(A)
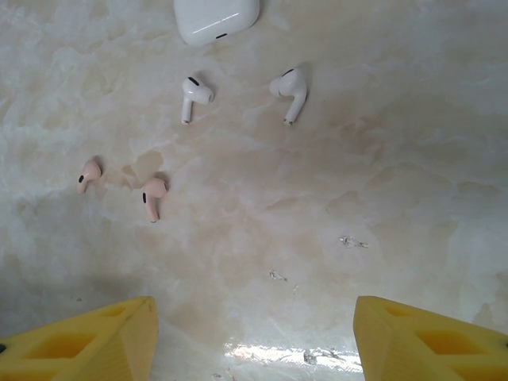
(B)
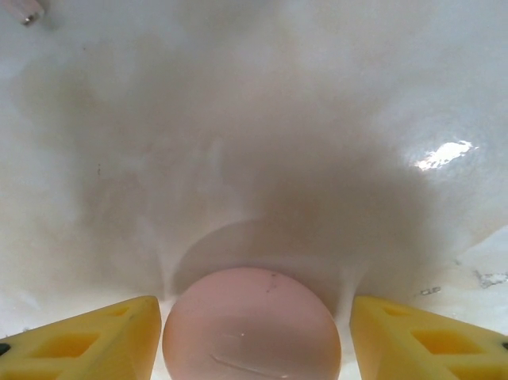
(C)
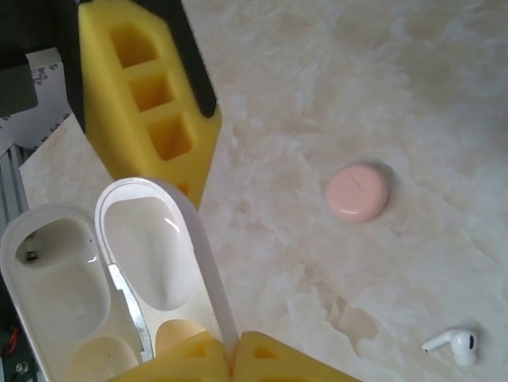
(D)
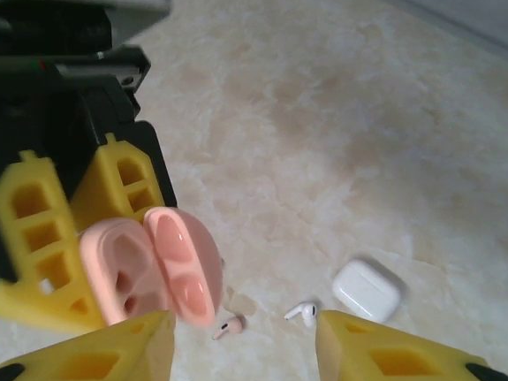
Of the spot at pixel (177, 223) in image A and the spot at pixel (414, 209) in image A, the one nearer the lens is the spot at pixel (414, 209) in image A.
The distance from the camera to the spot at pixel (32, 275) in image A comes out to 0.287 m.
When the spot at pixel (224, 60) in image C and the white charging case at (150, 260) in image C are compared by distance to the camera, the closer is the white charging case at (150, 260) in image C.
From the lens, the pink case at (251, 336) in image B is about 0.080 m away.
